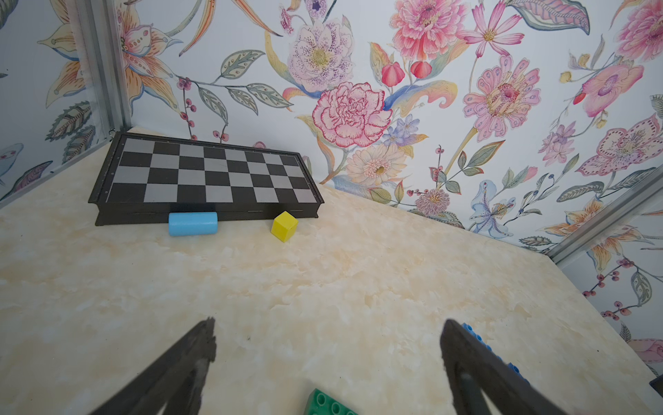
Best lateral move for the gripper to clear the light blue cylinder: right.
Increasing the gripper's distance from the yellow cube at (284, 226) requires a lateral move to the right.
